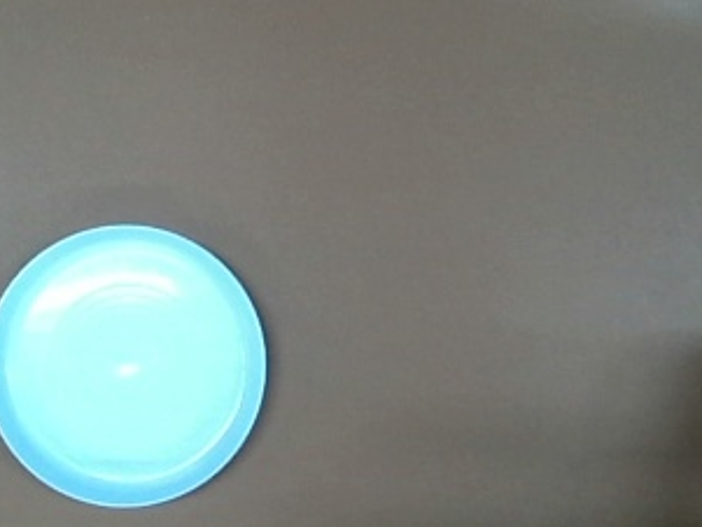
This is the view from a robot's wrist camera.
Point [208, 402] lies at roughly sixty centimetres from the camera.
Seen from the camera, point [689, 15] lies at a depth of sixty-five centimetres.
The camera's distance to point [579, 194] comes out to sixty-four centimetres.
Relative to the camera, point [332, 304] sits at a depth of sixty-one centimetres.
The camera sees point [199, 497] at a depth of sixty centimetres.
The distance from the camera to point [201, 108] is sixty-two centimetres.
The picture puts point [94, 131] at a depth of sixty-one centimetres.
